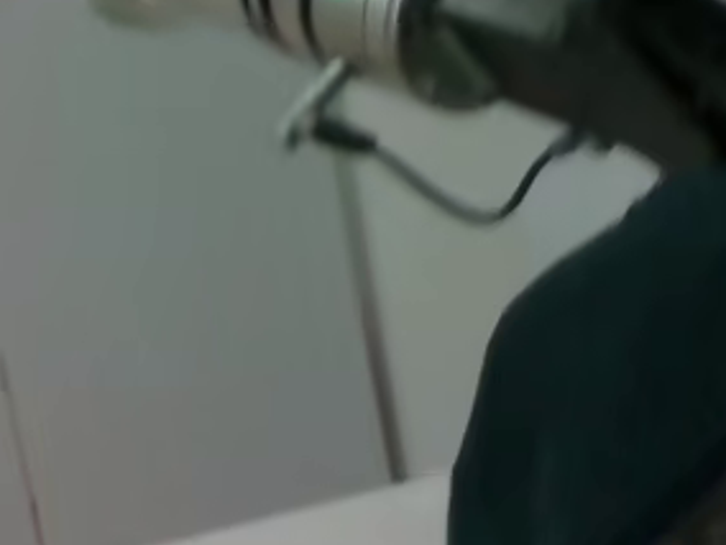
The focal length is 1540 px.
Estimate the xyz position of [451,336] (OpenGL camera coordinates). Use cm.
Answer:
(7.5, -5.5, -132.5)

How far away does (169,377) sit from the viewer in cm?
148.5

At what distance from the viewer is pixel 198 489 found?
150.3cm

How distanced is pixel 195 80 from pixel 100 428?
13.44 inches

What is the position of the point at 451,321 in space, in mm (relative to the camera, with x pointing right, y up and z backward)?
(75, -41, -1316)

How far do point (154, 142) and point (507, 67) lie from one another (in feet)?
3.464

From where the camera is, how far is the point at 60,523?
148.1cm

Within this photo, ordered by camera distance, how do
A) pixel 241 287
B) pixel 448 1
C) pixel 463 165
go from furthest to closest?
1. pixel 241 287
2. pixel 463 165
3. pixel 448 1

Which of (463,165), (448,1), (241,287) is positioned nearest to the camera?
(448,1)

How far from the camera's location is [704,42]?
371 mm

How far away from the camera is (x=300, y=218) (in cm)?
149.0

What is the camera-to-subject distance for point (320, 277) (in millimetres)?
1501

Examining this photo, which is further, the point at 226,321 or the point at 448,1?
the point at 226,321

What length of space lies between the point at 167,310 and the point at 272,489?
0.671ft

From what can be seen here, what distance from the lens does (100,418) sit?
147.6 centimetres

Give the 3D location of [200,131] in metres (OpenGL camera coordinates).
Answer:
(-0.154, 0.134, -1.462)

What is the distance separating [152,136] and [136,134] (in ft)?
0.047

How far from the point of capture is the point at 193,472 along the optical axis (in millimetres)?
1501

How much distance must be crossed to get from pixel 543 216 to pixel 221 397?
1.787 ft

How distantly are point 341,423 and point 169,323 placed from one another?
0.196m

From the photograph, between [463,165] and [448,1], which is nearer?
[448,1]

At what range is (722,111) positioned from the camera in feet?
1.202
